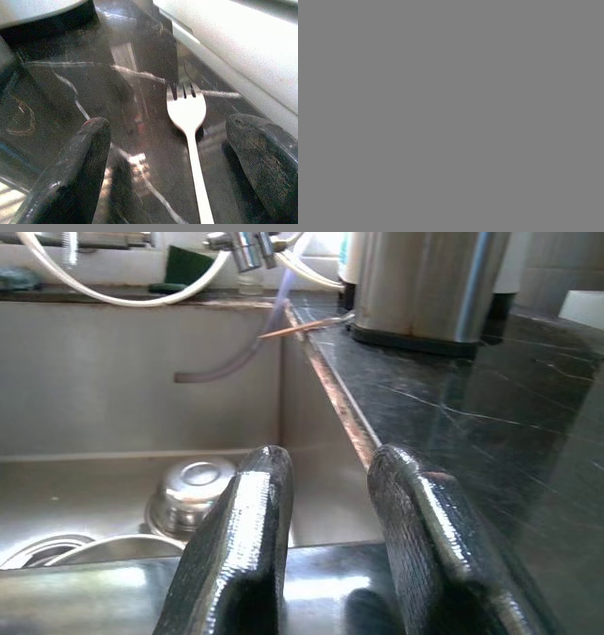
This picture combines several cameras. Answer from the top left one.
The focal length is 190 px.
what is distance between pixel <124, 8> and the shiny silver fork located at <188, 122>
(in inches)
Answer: 11.3in
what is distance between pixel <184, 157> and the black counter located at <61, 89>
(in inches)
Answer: 5.4in
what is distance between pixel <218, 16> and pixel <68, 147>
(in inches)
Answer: 8.1in
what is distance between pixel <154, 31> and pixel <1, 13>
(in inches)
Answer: 8.4in
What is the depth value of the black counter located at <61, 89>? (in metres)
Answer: 0.180m
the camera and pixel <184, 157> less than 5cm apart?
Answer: No
